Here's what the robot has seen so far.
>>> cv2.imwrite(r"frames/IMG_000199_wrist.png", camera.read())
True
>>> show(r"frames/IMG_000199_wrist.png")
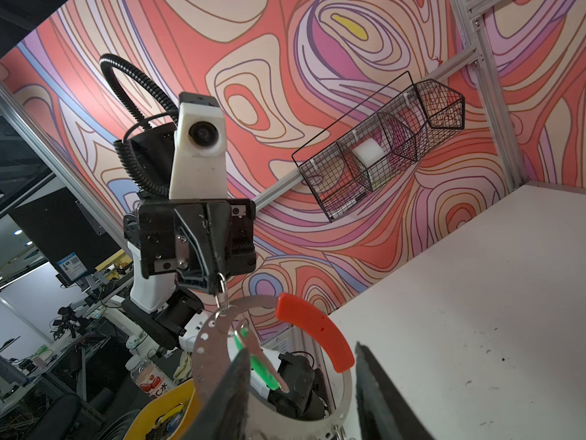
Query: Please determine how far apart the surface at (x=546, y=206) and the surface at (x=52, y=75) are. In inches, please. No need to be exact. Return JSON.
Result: {"result_in": 48}
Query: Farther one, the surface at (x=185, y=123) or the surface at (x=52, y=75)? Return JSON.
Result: {"result": "surface at (x=52, y=75)"}
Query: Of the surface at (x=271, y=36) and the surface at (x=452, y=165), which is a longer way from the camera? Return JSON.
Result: {"result": "surface at (x=452, y=165)"}
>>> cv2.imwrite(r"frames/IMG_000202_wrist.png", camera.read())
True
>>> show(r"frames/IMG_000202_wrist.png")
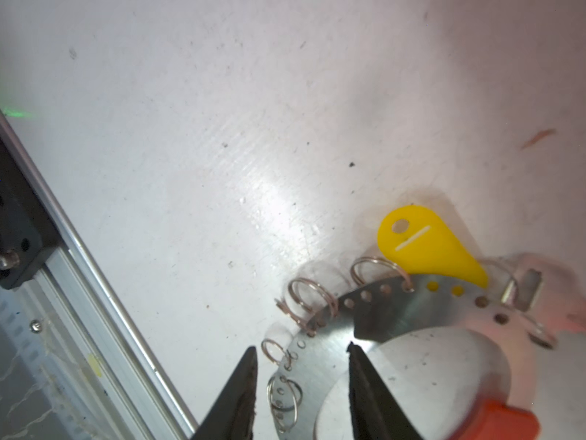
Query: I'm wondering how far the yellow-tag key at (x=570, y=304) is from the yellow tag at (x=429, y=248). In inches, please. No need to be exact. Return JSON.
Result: {"result_in": 2}
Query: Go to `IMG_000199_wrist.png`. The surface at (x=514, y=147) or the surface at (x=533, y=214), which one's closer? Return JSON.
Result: {"result": "surface at (x=533, y=214)"}
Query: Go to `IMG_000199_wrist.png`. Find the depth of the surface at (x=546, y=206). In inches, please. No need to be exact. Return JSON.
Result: {"result_in": 23}
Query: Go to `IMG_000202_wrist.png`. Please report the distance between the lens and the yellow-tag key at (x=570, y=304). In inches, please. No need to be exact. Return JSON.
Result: {"result_in": 3}
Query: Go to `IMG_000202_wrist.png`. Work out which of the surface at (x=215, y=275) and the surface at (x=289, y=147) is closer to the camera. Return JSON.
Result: {"result": "surface at (x=289, y=147)"}
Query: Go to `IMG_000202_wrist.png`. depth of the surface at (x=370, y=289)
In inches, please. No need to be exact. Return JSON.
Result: {"result_in": 4}
